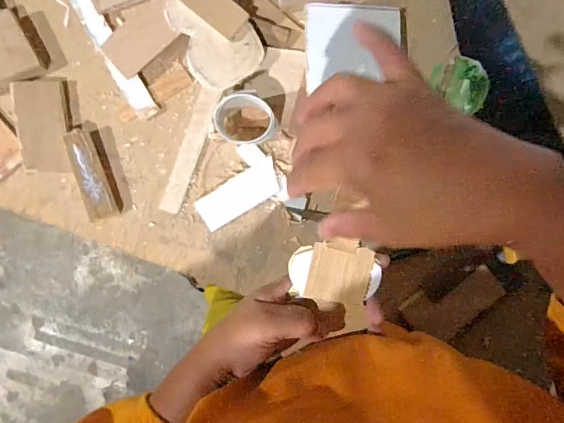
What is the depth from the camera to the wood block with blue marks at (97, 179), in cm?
41.4
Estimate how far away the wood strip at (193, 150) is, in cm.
42.3
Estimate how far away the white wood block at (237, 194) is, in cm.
42.9
